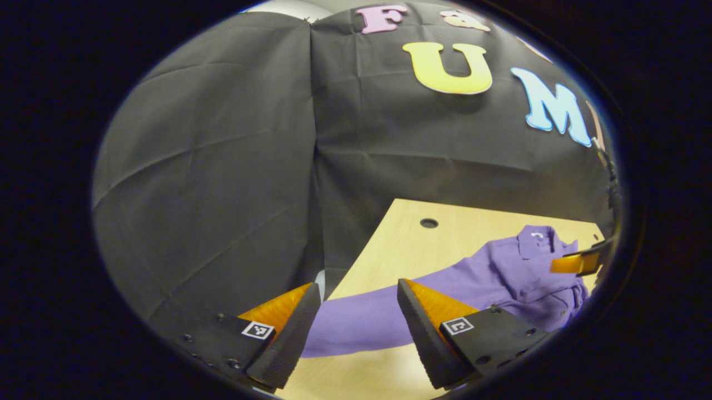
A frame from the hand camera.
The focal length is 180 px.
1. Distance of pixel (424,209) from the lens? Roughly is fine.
Close to 62 centimeters.
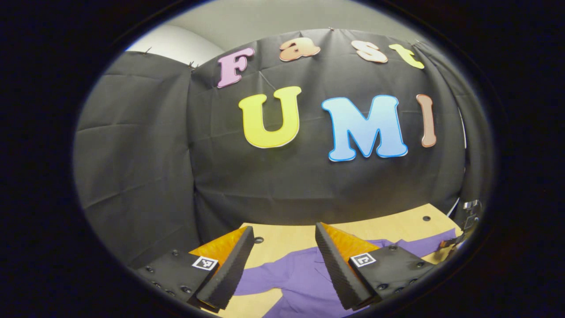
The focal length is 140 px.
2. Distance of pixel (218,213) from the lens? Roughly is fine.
Close to 94 centimeters.
